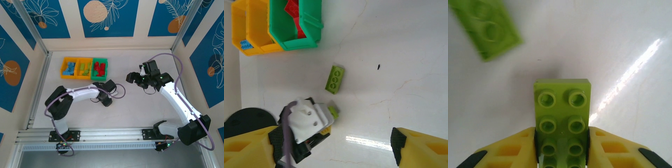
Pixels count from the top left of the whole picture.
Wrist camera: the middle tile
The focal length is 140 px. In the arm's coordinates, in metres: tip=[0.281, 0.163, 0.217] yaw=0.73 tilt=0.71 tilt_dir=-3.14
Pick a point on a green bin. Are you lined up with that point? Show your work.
Green bin: at (309, 33)
Where the gripper would land if lowered vertically: (394, 100)
Offset right in the picture ≈ -0.172 m
Offset up in the picture ≈ 0.146 m
Picture right, in the arm's axes = (cos(yaw), sin(yaw)) = (cos(0.73), sin(0.73)) = (0.745, 0.667)
Picture up, in the arm's axes = (-sin(yaw), cos(yaw)) = (-0.667, 0.745)
Move = offset right × picture right + offset up × picture up = -0.172 × (0.745, 0.667) + 0.146 × (-0.667, 0.745) = (-0.226, -0.006) m
Target = tip + move = (0.281, 0.163) + (-0.226, -0.006) = (0.055, 0.157) m
Length of the move = √((-0.226)² + (-0.006)²) = 0.226 m
Lined up (within 0.02 m)? 0.226 ≥ 0.02, so no
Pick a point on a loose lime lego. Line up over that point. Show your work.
Loose lime lego: at (335, 79)
Where the gripper would land if lowered vertically: (394, 100)
Offset right in the picture ≈ -0.133 m
Offset up in the picture ≈ 0.041 m
Picture right, in the arm's axes = (cos(yaw), sin(yaw)) = (cos(0.73), sin(0.73)) = (0.745, 0.667)
Picture up, in the arm's axes = (-sin(yaw), cos(yaw)) = (-0.667, 0.745)
Move = offset right × picture right + offset up × picture up = -0.133 × (0.745, 0.667) + 0.041 × (-0.667, 0.745) = (-0.126, -0.058) m
Target = tip + move = (0.281, 0.163) + (-0.126, -0.058) = (0.155, 0.105) m
Length of the move = √((-0.126)² + (-0.058)²) = 0.139 m
Already lined up (within 0.02 m)? 0.139 ≥ 0.02, so no
